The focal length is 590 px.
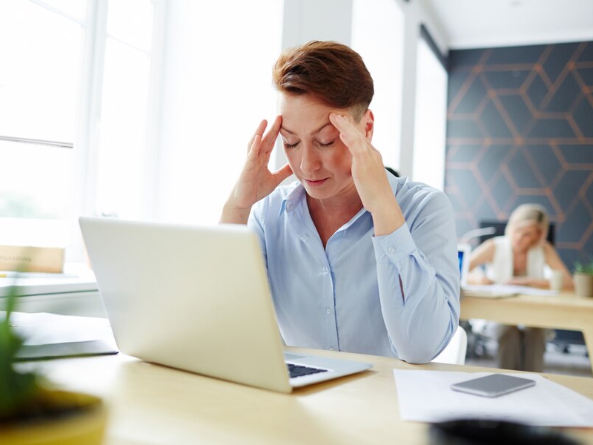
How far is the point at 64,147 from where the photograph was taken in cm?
242

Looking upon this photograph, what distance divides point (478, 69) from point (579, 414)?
21.5ft

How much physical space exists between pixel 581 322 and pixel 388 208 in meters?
2.09

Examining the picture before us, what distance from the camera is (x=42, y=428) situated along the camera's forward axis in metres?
0.37

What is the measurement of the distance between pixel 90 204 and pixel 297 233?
1586 millimetres

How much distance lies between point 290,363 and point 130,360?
0.26 m

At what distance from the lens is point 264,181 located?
61.4 inches

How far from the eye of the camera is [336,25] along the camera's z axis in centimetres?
309

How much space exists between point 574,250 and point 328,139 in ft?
18.6

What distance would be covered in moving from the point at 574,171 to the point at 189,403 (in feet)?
20.8

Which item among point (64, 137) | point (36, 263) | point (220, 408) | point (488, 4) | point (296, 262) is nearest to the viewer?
point (220, 408)

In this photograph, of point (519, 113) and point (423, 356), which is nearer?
point (423, 356)

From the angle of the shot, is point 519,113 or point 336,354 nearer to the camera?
point 336,354

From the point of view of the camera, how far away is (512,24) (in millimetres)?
6254

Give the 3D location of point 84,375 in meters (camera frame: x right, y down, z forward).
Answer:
(-0.31, 0.22, 0.86)

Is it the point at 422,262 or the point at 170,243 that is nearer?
the point at 170,243

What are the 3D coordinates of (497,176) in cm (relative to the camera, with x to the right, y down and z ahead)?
(224, -51, 652)

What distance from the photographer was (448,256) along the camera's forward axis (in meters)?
1.25

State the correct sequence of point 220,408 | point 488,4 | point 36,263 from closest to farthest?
point 220,408 < point 36,263 < point 488,4

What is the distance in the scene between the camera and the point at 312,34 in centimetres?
294

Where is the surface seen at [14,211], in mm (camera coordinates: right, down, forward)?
(-1164, -44, 2460)

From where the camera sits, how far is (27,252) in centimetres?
47

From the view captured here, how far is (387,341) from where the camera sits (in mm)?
1363
